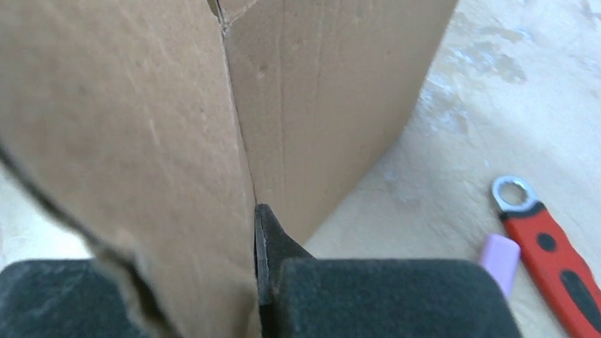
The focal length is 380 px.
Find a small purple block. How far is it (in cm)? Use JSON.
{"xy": [500, 255], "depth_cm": 27.5}
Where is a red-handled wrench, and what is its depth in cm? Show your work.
Position in the image: (576, 299)
Endpoints: (531, 275), (574, 249)
Size in the image = sqrt((574 - 531)^2 + (275 - 249)^2) = 50 px
True size ≈ 3.6 cm
Distance = focal length * true size / size in the image = 380 * 3.6 / 50 = 27.4 cm
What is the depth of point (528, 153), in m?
0.324
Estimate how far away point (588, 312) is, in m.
0.250
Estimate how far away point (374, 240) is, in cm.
30.8
